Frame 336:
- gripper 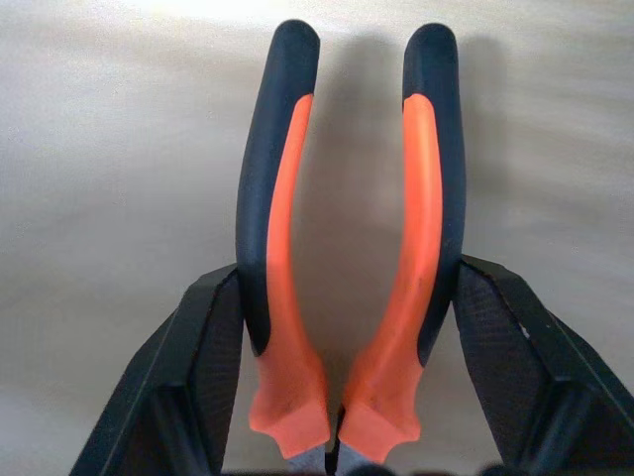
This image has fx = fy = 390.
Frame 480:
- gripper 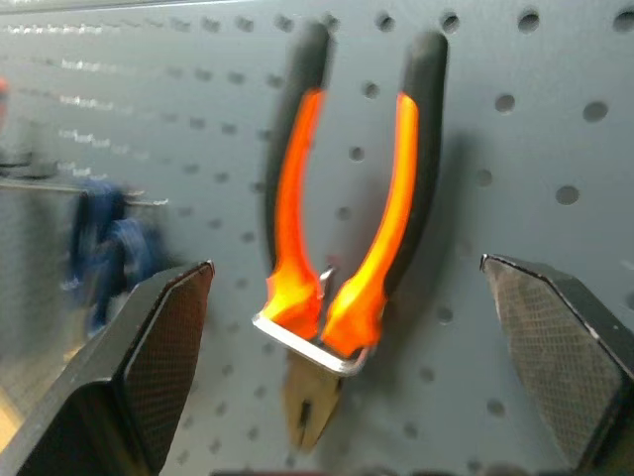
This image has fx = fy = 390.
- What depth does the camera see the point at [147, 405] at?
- 2.6 inches
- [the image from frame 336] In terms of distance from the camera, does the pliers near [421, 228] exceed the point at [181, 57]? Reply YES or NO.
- NO
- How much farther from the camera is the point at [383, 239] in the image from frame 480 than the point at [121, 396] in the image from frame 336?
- 2.5 inches
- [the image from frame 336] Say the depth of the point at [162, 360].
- 2.5 inches
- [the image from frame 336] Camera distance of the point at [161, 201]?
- 4.7 inches
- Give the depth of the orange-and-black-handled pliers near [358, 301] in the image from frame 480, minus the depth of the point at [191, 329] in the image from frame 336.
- 2.4 inches
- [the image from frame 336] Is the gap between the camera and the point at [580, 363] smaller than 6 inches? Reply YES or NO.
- YES
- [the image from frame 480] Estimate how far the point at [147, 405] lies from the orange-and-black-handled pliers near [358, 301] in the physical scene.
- 3.1 inches
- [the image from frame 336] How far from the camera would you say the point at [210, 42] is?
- 4.9 inches
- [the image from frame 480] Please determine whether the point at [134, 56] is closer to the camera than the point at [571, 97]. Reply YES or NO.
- NO
